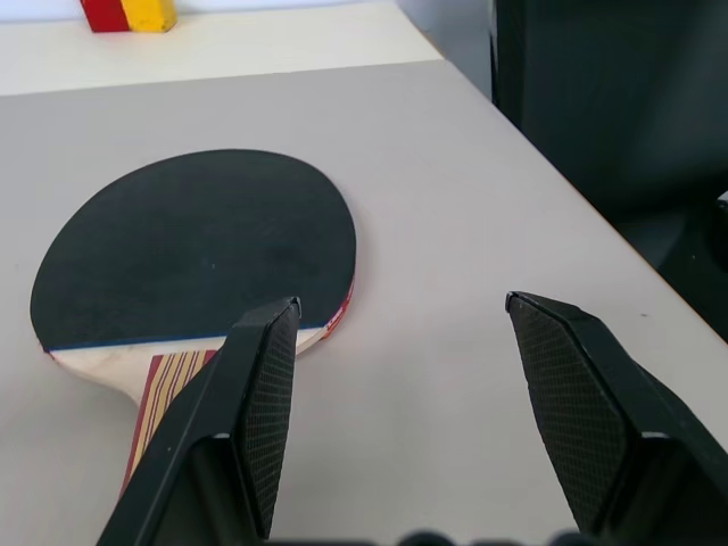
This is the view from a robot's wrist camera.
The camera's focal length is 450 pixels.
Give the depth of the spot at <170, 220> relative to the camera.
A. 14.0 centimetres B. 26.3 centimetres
B.
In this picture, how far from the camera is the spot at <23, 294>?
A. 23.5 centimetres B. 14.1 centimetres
A.
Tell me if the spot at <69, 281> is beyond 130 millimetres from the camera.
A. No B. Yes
B.
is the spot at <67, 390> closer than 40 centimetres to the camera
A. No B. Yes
B.
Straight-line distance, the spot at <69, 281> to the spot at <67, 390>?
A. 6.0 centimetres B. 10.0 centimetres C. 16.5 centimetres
A.
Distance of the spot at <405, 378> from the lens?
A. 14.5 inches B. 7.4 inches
B.
